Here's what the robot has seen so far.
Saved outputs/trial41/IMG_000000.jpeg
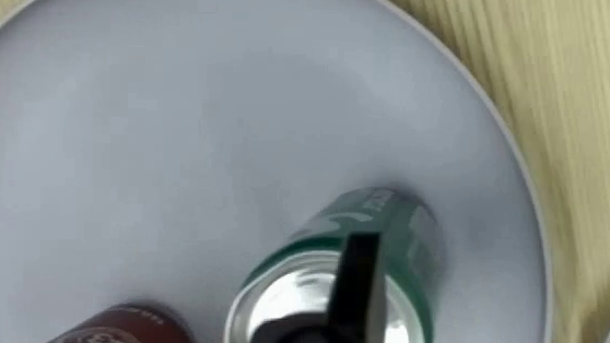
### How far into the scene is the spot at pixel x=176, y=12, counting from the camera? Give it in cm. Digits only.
32.6

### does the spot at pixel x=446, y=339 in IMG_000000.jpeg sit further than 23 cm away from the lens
Yes.

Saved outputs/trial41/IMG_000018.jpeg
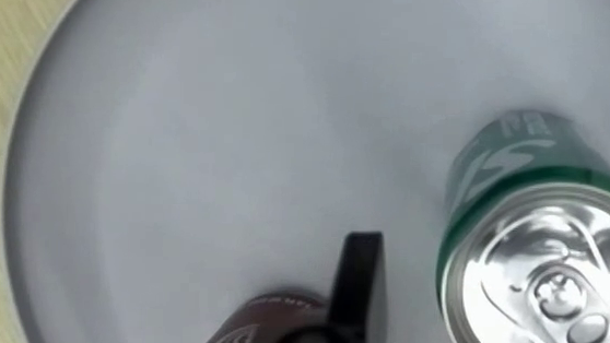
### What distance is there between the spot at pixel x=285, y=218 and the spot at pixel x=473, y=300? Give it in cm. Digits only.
12.7

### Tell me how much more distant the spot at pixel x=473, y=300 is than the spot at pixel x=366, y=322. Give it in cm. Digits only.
5.8

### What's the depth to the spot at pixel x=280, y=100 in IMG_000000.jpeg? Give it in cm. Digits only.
32.1

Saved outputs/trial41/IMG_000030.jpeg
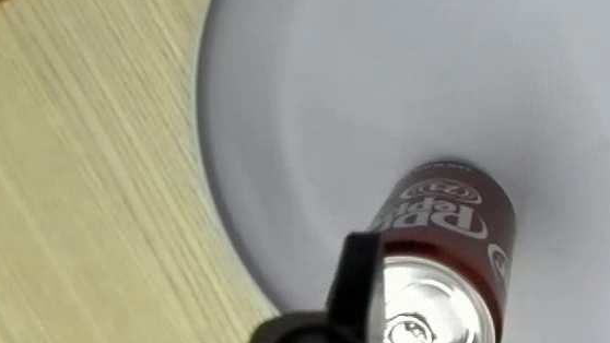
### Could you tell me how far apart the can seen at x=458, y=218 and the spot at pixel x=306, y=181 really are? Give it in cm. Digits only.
9.8

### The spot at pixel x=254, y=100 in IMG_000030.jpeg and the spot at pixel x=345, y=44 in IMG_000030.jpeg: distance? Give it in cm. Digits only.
4.6

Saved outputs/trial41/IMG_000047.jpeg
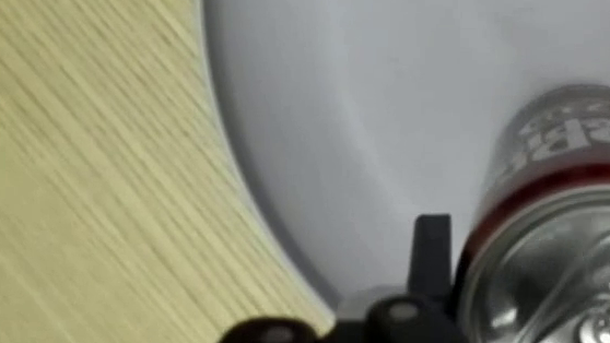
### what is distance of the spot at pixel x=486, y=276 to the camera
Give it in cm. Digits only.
14.1

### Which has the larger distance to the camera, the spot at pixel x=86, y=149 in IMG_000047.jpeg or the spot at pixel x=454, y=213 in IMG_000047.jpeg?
spot at pixel x=86, y=149 in IMG_000047.jpeg

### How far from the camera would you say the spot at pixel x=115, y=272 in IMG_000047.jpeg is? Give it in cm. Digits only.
28.7

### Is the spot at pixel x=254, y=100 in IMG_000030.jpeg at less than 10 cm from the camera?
No.

